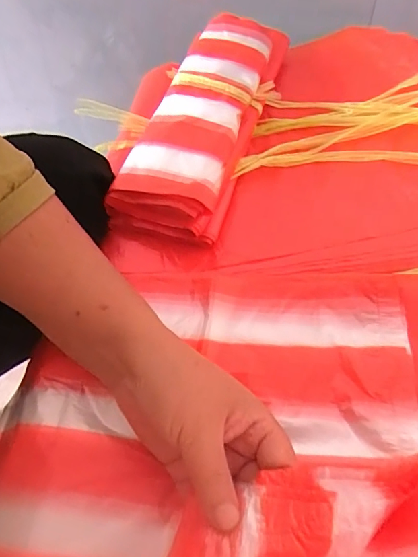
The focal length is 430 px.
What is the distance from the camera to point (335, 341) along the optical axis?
35.0 centimetres

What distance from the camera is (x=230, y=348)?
1.154 feet

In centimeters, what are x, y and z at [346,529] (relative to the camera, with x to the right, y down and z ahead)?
(7.6, 13.8, 24.9)

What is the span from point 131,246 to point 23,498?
231 millimetres

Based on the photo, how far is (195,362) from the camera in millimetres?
288

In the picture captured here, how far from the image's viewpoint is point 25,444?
0.32 metres

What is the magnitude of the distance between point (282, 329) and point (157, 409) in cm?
13.3

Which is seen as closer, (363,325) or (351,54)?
(363,325)

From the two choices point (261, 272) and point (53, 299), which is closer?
point (53, 299)

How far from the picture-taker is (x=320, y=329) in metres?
0.36

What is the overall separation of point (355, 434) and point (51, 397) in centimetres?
22.5

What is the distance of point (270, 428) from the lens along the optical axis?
0.921 feet

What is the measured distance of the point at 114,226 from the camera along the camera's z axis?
17.37 inches

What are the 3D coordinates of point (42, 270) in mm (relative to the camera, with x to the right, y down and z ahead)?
(-119, -6, 303)

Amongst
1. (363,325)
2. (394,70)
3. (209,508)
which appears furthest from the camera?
(394,70)

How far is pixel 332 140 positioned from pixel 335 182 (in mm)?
67

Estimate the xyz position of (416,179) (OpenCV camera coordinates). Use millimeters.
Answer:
(219, -105, 459)

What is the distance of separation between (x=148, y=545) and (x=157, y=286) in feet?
0.63

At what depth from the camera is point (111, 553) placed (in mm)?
281

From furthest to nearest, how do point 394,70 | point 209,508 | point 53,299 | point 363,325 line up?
point 394,70
point 363,325
point 53,299
point 209,508

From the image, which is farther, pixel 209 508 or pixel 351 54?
pixel 351 54

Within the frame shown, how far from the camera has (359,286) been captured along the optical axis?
1.183ft

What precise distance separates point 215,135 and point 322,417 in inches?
11.06
